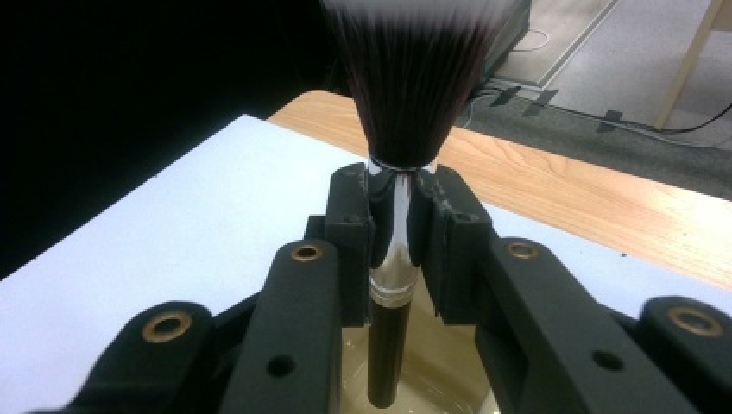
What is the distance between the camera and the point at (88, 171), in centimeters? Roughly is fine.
Looks like 62cm.
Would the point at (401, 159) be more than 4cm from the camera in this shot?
yes
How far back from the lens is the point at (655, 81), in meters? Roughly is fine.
Roughly 1.45m from the viewpoint.
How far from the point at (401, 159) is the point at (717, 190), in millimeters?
It comes to 1398mm.
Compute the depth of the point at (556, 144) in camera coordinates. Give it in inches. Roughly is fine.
Roughly 52in from the viewpoint.
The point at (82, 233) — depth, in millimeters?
349mm or so.
